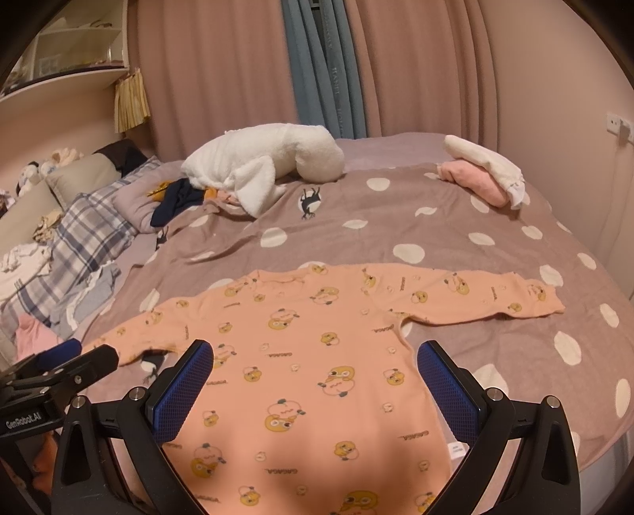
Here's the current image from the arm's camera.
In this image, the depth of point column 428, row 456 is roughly 18 cm.
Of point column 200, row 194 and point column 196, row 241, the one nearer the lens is point column 196, row 241.
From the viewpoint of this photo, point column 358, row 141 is 113 cm away.
